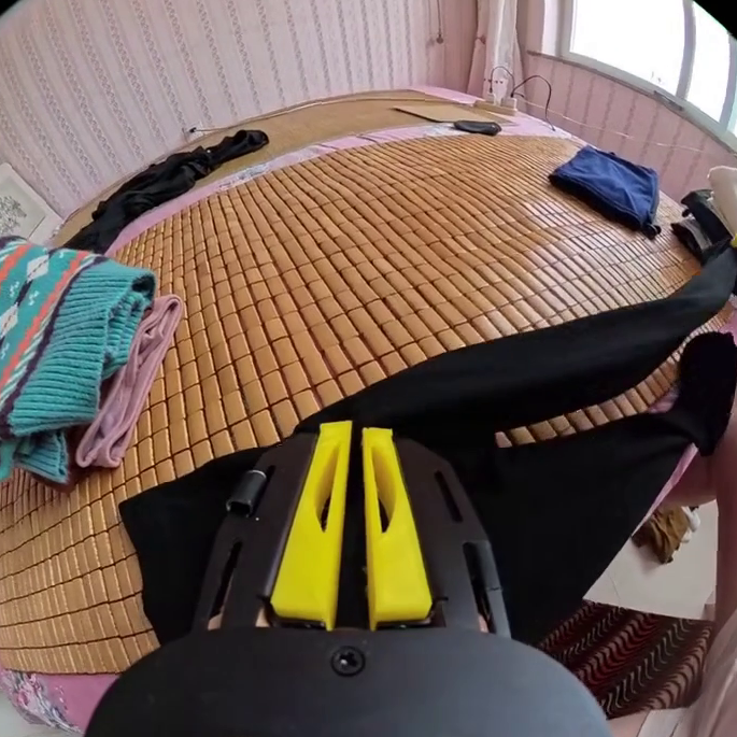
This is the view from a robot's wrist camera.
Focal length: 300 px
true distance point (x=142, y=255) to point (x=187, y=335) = 41.7 centimeters
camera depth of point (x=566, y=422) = 31.7 centimeters
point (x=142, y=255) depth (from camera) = 62.4 centimeters
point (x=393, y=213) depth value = 58.5 centimeters
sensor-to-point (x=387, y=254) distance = 50.8 centimeters
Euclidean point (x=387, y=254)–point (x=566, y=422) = 37.8 centimeters
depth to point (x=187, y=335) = 43.7 centimeters
